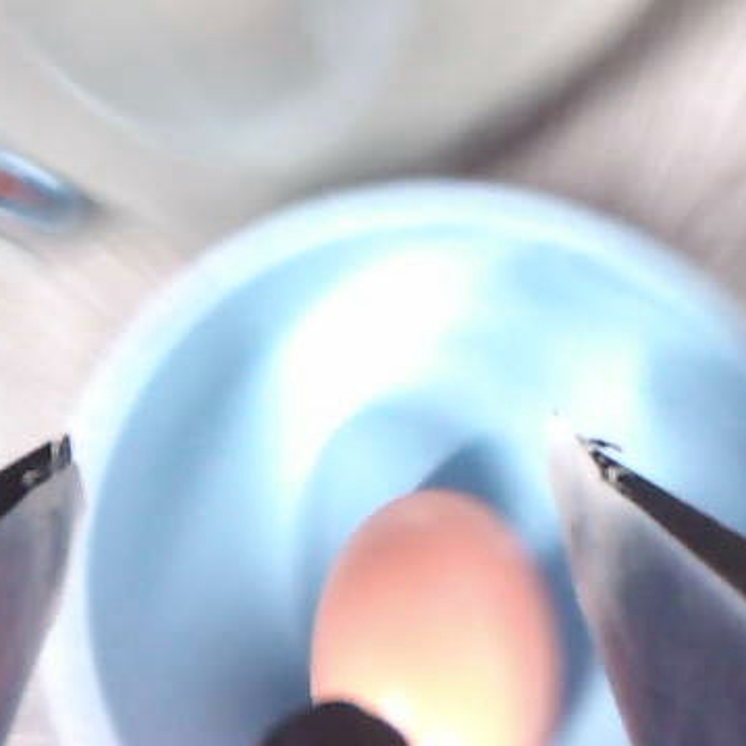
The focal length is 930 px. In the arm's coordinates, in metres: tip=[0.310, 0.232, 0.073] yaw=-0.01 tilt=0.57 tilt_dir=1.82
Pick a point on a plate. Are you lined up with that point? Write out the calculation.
Plate: at (264, 408)
Where the gripper would land: (360, 459)
Error right in the picture: about -0.016 m
Error up in the picture: about 0.009 m
Picture right, in the arm's axes = (cos(yaw), sin(yaw)) = (cos(-0.01), sin(-0.01)) = (1.000, -0.010)
Picture up, in the arm's axes = (-sin(yaw), cos(yaw)) = (0.010, 1.000)
Move = error right * picture right + error up * picture up = -0.016 * (1.000, -0.010) + 0.009 * (0.010, 1.000) = (-0.016, 0.009) m
Goal = tip + move = (0.310, 0.232) + (-0.016, 0.009) = (0.294, 0.241) m
Distance to move = sqrt((-0.016)^2 + 0.009^2) = 0.018 m
Lined up (within 0.02 m)? 0.018 < 0.02, so yes
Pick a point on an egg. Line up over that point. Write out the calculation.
Egg: at (443, 626)
Where the gripper would land: (360, 459)
Error right in the picture: about 0.016 m
Error up in the picture: about -0.027 m
Picture right, in the arm's axes = (cos(yaw), sin(yaw)) = (cos(-0.01), sin(-0.01)) = (1.000, -0.010)
Picture up, in the arm's axes = (-sin(yaw), cos(yaw)) = (0.010, 1.000)
Move = error right * picture right + error up * picture up = 0.016 * (1.000, -0.010) + (-0.027) * (0.010, 1.000) = (0.016, -0.027) m
Goal = tip + move = (0.310, 0.232) + (0.016, -0.027) = (0.326, 0.205) m
Distance to move = sqrt(0.016^2 + (-0.027)^2) = 0.031 m
Already lined up (within 0.02 m)? 0.031 >= 0.02, so no
